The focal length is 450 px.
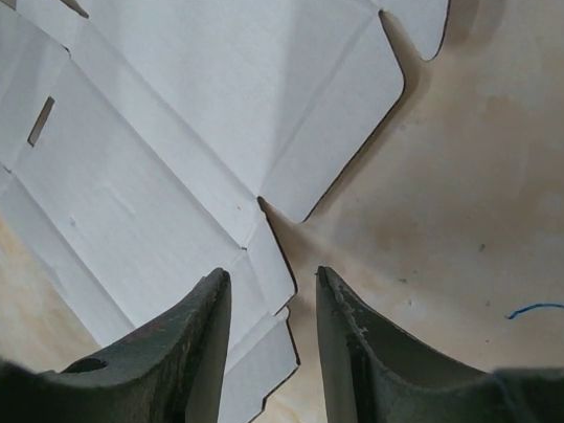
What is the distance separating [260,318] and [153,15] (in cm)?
12.8

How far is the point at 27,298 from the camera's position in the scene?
0.35 m

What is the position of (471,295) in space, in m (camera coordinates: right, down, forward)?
(0.058, 0.026, 0.137)

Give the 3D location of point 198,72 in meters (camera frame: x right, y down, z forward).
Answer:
(-0.032, -0.053, 0.173)

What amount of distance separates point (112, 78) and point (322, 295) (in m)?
0.14

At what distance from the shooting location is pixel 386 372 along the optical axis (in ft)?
0.22

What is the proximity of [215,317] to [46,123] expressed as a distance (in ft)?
0.57

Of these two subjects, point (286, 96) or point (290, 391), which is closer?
point (286, 96)

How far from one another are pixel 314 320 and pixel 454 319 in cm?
5.6

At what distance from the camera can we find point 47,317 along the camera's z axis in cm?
34.0

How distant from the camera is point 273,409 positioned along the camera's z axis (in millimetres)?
212

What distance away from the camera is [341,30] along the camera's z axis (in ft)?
0.44

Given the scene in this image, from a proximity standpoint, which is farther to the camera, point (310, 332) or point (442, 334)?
point (310, 332)

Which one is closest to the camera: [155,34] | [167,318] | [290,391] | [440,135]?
[167,318]

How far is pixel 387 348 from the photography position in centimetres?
8.2

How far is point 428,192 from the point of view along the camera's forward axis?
13.5 centimetres

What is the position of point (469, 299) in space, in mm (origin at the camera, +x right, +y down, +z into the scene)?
(58, 27, 138)

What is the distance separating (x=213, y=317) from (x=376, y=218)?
0.219 ft

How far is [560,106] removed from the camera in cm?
10.9

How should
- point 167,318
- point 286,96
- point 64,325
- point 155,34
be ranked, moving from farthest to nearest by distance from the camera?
point 64,325 → point 155,34 → point 286,96 → point 167,318

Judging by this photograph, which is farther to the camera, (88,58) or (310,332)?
(88,58)

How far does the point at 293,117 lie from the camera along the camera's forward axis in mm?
153

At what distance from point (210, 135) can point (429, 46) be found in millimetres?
90
